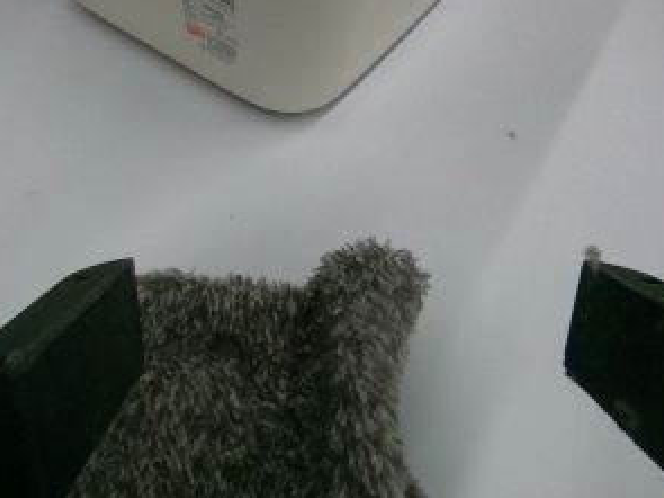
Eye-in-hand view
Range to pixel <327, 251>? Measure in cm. 19.7 centimetres
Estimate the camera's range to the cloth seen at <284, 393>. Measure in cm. 13.2 centimetres
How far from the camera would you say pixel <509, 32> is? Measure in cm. 28.5 centimetres
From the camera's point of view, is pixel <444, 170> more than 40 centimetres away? no
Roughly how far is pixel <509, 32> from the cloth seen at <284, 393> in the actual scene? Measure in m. 0.252 metres
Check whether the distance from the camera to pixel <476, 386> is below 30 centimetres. yes
